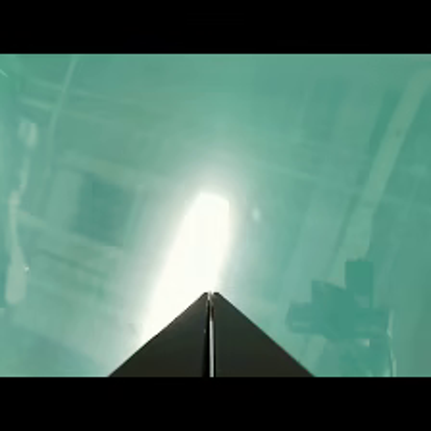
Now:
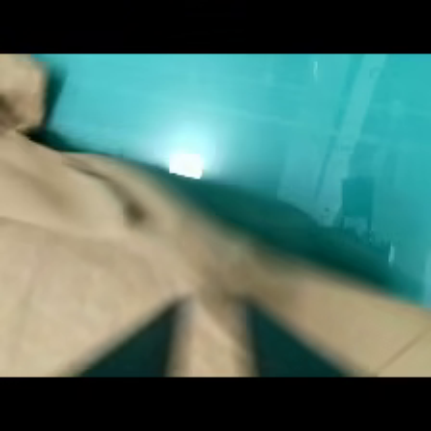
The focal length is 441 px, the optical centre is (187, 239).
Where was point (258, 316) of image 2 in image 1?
on the gripper
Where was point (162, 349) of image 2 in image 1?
on the gripper
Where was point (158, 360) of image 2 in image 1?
on the gripper
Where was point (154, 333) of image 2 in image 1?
on the gripper
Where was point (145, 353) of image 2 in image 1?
on the gripper
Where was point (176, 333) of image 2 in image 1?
on the gripper
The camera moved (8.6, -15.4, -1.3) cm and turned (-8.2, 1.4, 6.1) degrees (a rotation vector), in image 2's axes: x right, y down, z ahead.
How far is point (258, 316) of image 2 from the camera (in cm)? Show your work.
Same point in image 1: it moves with the camera, so can't triangulate
Estimated depth ~ 14.5 cm
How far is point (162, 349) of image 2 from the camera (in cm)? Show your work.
Same point in image 1: it moves with the camera, so can't triangulate
Estimated depth ~ 11.8 cm
